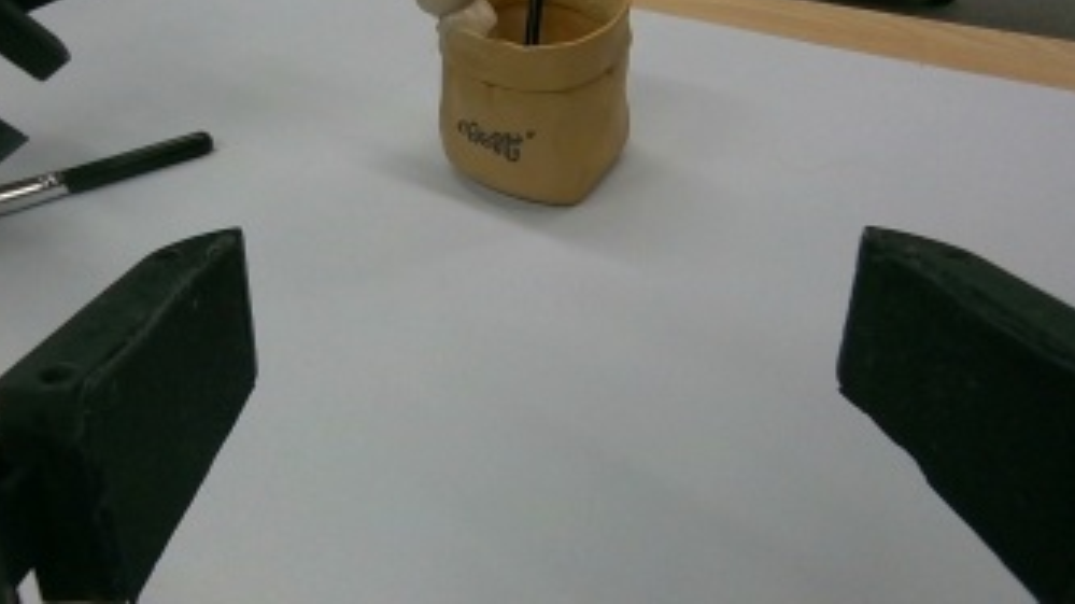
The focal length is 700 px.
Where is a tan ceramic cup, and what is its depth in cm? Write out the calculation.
Pixel: (534, 98)
Edge pixels: (444, 83), (625, 89)
Apparent size = √((625 − 444)² + (89 − 83)²) = 181 px
Physical size ≈ 7.3 cm
Depth = focal length × physical size / apparent size = 700 × 7.3 / 181 = 28.2 cm
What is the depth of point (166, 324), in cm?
7.2
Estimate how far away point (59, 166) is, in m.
0.375
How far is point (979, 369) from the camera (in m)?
0.075
